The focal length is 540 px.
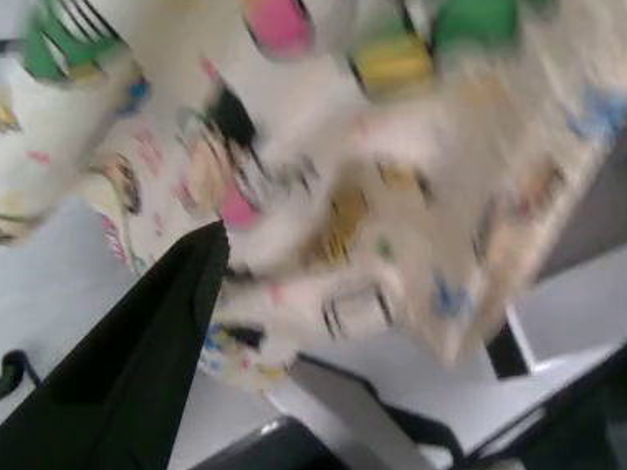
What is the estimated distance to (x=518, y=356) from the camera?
2.898 feet

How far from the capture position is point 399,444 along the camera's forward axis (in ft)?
1.955

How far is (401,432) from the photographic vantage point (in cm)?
61.0

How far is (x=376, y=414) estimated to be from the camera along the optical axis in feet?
1.998

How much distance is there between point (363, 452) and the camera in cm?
56.6

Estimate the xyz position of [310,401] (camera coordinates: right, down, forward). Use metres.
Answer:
(-0.002, 0.174, 0.561)

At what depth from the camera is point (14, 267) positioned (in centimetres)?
77.9

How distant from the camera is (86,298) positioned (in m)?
0.789

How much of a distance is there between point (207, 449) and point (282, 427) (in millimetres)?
75

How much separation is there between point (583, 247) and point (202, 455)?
924 millimetres

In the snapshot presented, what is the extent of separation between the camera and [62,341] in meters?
0.763

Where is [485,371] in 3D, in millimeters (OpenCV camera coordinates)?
(316, 251, 942)

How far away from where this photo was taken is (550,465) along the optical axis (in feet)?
1.110

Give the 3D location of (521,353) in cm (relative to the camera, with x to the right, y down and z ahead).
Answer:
(35.8, 20.3, 87.2)
